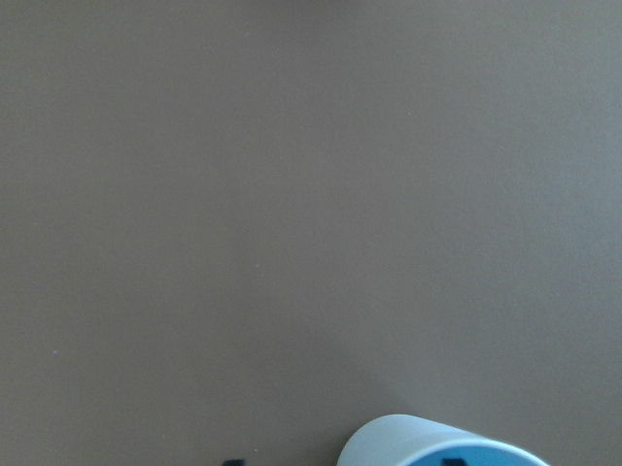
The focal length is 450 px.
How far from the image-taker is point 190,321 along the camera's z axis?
21.0cm

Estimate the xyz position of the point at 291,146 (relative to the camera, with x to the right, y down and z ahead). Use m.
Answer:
(-0.010, -0.045, 0.229)

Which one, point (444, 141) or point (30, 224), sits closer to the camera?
point (30, 224)

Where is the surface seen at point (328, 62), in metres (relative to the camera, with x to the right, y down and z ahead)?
(0.009, -0.092, 0.239)

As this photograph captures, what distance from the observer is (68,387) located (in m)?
0.201

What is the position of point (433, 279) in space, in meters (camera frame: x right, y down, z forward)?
(0.060, 0.021, 0.223)

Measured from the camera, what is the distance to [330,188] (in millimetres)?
227

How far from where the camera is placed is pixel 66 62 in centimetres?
22.7

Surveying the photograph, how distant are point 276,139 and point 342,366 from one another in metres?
0.116

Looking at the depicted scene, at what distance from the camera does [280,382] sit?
20.9 centimetres

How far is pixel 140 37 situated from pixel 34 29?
0.053 metres

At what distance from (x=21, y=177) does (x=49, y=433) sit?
119 mm

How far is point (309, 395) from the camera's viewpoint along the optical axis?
20.9 centimetres

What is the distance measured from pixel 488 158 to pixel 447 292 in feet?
0.244

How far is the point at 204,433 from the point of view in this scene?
20.2 centimetres

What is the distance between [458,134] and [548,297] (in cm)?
9.5

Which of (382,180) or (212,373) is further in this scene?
(382,180)

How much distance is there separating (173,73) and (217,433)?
0.176 meters

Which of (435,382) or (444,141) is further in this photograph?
(444,141)

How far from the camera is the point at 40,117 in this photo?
22.1 cm

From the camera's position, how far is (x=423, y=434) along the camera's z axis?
0.173 meters
